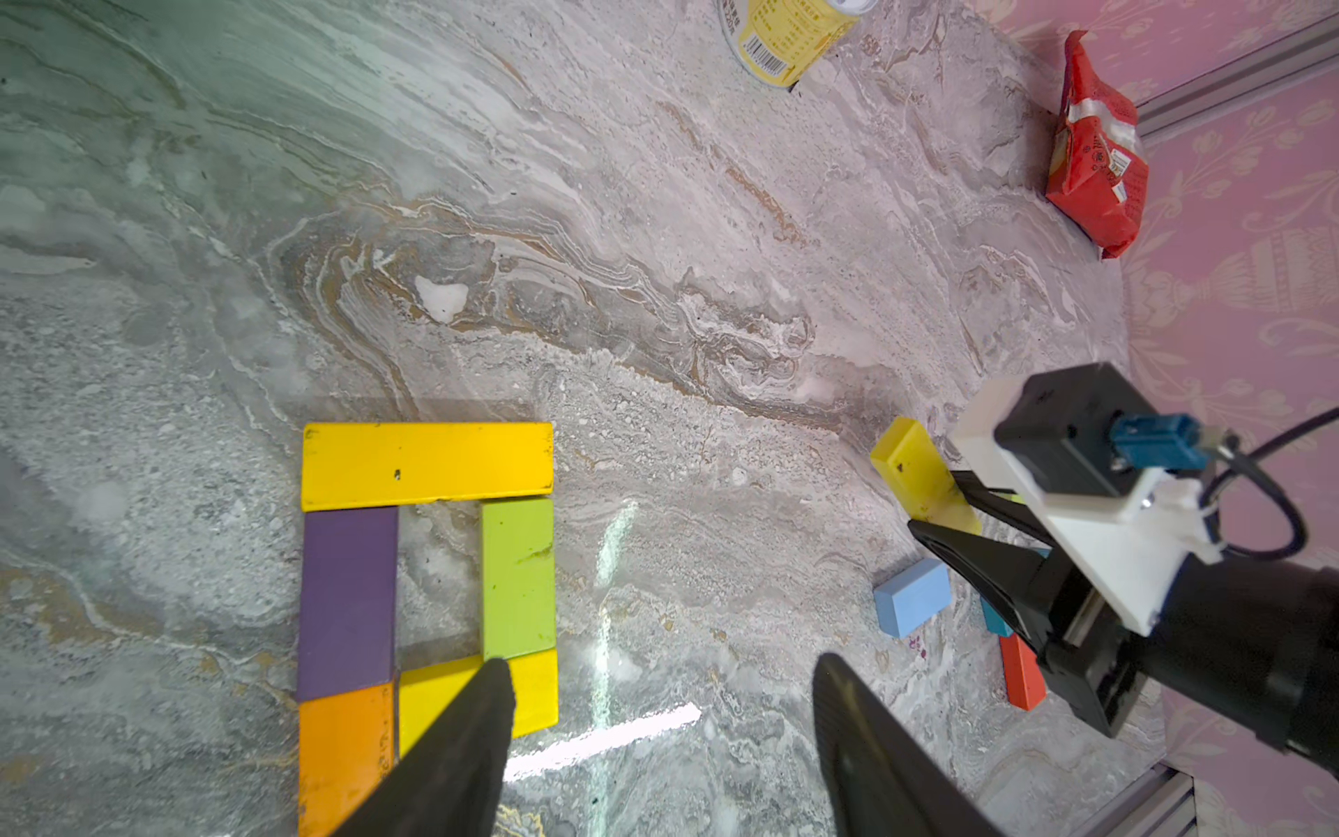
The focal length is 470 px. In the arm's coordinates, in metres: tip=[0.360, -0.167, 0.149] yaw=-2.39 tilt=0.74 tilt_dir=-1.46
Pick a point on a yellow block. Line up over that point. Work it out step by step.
Yellow block: at (365, 463)
Spot straight below the gripper: (527, 566)
Error right in the image ≈ -0.060 m
Error up in the image ≈ 0.041 m
Image right, in the arm's axes = (cos(yaw), sin(yaw)) = (cos(-2.39), sin(-2.39)) = (-0.731, -0.683)
Image up, in the arm's axes = (-sin(yaw), cos(yaw)) = (0.683, -0.731)
Move = error right × image right + error up × image up = -0.060 × (-0.731, -0.683) + 0.041 × (0.683, -0.731) = (0.072, 0.011) m
Goal = tip + move = (0.360, -0.167) + (0.072, 0.011) = (0.432, -0.156) m
Distance to move = √(0.072² + 0.011²) = 0.073 m
Lined up to begin with (within 0.02 m)? 0.073 ≥ 0.02, so no
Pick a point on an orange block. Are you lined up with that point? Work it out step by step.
Orange block: at (346, 725)
Spot straight below the gripper: (527, 566)
Error right in the image ≈ -0.062 m
Error up in the image ≈ -0.046 m
Image right, in the arm's axes = (cos(yaw), sin(yaw)) = (cos(-2.39), sin(-2.39)) = (-0.731, -0.683)
Image up, in the arm's axes = (-sin(yaw), cos(yaw)) = (0.683, -0.731)
Move = error right × image right + error up × image up = -0.062 × (-0.731, -0.683) + (-0.046) × (0.683, -0.731) = (0.014, 0.076) m
Goal = tip + move = (0.360, -0.167) + (0.014, 0.076) = (0.374, -0.091) m
Distance to move = √(0.014² + 0.076²) = 0.077 m
Lined up (within 0.02 m)? 0.077 ≥ 0.02, so no
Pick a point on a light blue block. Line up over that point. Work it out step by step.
Light blue block: at (913, 594)
Spot straight below the gripper: (527, 566)
Error right in the image ≈ 0.256 m
Error up in the image ≈ -0.042 m
Image right, in the arm's axes = (cos(yaw), sin(yaw)) = (cos(-2.39), sin(-2.39)) = (-0.731, -0.683)
Image up, in the arm's axes = (-sin(yaw), cos(yaw)) = (0.683, -0.731)
Move = error right × image right + error up × image up = 0.256 × (-0.731, -0.683) + (-0.042) × (0.683, -0.731) = (-0.216, -0.144) m
Goal = tip + move = (0.360, -0.167) + (-0.216, -0.144) = (0.144, -0.311) m
Distance to move = √((-0.216)² + (-0.144)²) = 0.260 m
Lined up to begin with (within 0.02 m)? 0.260 ≥ 0.02, so no
